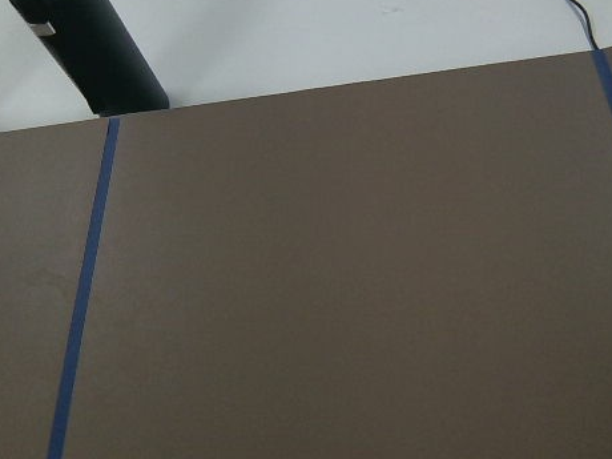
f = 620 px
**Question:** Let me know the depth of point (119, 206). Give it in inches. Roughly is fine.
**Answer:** Roughly 19 in from the viewpoint.

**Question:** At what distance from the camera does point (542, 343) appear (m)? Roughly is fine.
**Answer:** About 0.37 m.

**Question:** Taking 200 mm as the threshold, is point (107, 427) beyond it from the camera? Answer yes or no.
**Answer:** yes

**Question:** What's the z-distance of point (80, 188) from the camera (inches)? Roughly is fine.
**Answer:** 20 in, roughly.

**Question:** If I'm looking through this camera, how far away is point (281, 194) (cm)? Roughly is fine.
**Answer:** Looks like 47 cm.

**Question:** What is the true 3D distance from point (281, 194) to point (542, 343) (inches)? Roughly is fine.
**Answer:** 8 in

